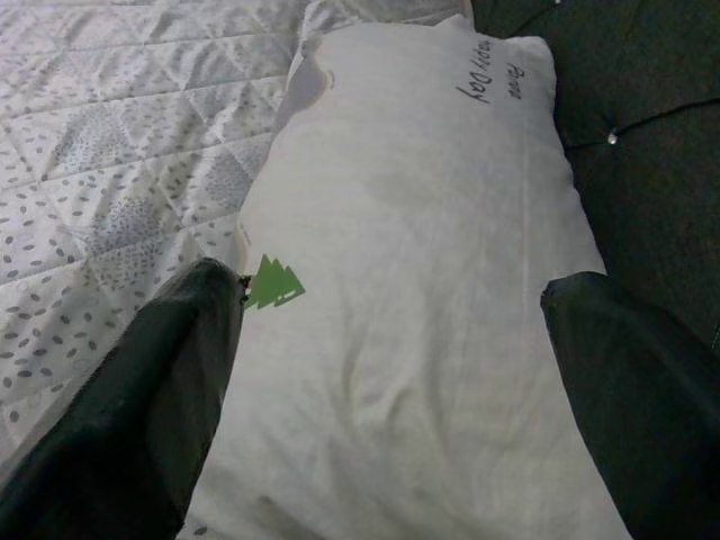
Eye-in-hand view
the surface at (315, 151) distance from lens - 14.6 inches
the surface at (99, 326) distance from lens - 15.1 inches
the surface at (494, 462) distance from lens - 10.1 inches
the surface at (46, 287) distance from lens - 15.2 inches
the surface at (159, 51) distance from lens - 24.0 inches
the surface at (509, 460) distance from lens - 10.1 inches
